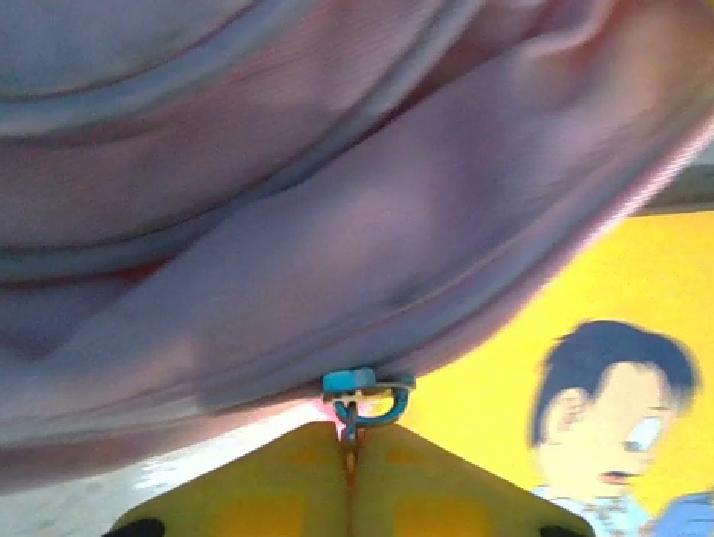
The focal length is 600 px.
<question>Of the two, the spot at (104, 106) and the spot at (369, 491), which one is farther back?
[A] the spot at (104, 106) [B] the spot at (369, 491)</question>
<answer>[A]</answer>
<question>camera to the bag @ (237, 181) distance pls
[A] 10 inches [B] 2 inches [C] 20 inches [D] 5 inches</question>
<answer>[D]</answer>
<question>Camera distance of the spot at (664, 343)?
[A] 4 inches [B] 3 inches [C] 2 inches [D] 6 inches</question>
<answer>[D]</answer>
